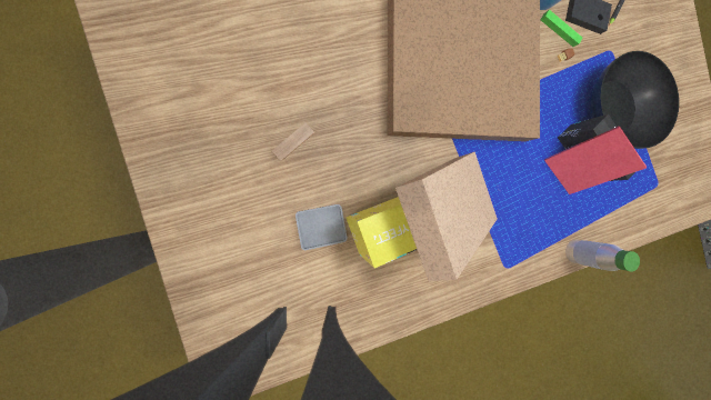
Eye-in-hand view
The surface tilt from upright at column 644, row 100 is 47°.
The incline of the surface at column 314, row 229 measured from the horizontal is 0°.
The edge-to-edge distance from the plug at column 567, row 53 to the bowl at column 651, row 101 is 53 millimetres.
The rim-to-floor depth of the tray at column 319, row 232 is 8 millimetres.
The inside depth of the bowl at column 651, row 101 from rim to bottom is 45 millimetres.
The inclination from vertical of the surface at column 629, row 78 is 48°.
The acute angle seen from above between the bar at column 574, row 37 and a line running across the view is 31°.
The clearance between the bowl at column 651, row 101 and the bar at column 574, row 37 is 60 millimetres.
